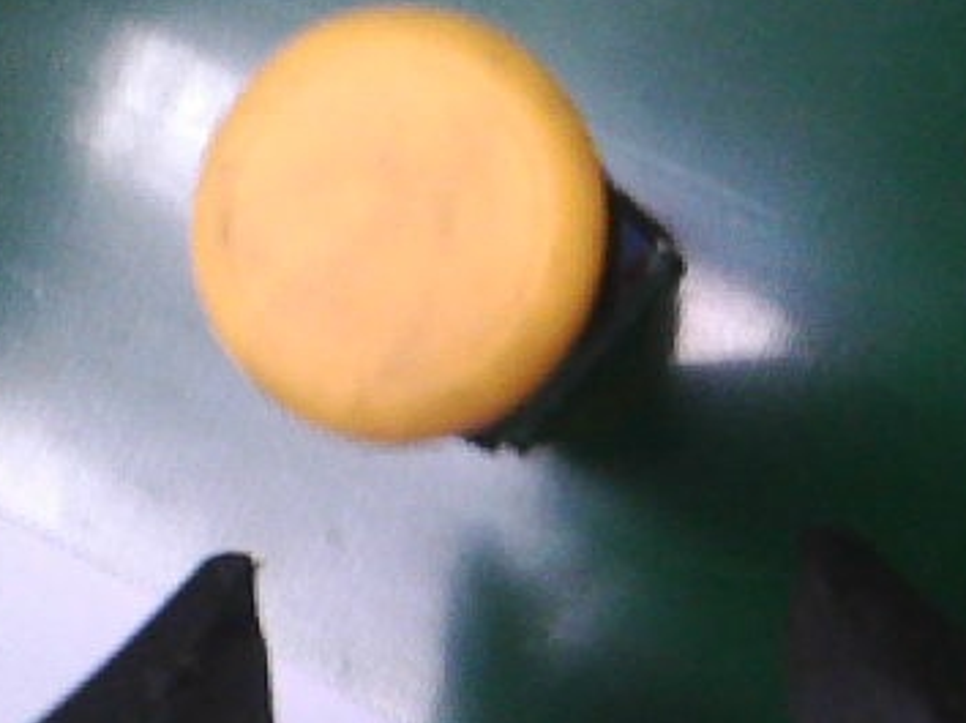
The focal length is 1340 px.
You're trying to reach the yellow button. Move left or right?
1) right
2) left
2) left
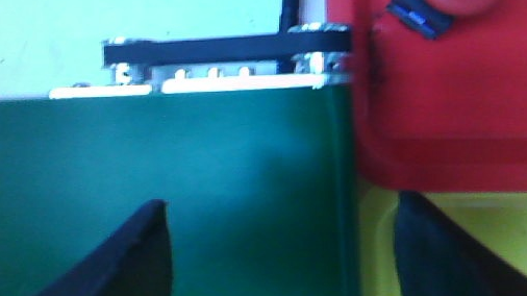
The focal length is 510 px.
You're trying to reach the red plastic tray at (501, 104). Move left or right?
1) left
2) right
2) right
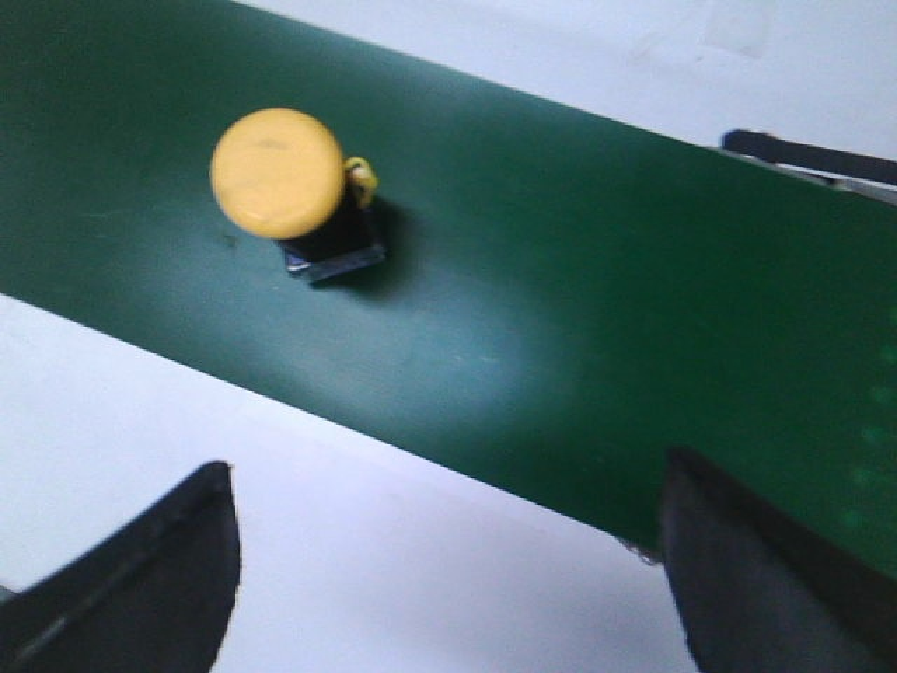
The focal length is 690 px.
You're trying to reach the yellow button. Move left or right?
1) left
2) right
1) left
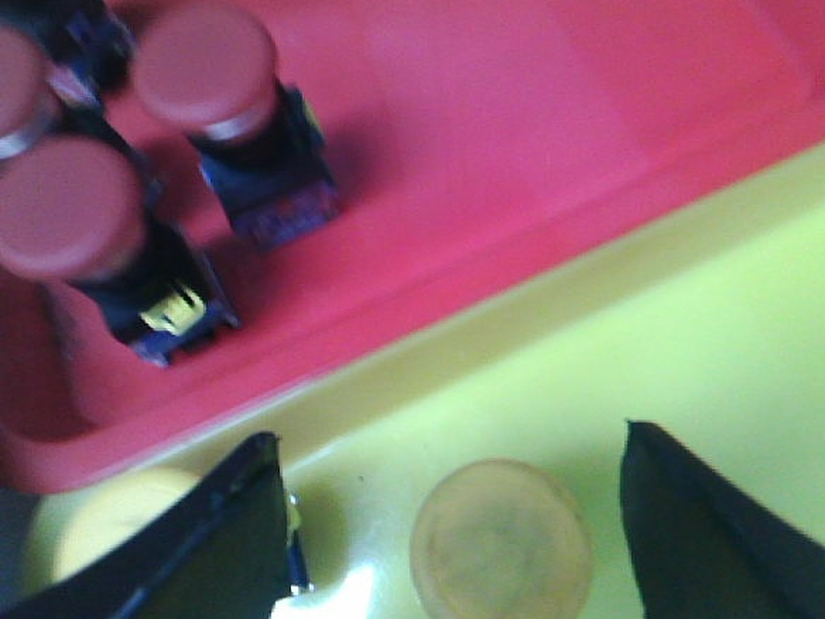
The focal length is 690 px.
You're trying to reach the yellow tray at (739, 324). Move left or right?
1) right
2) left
1) right
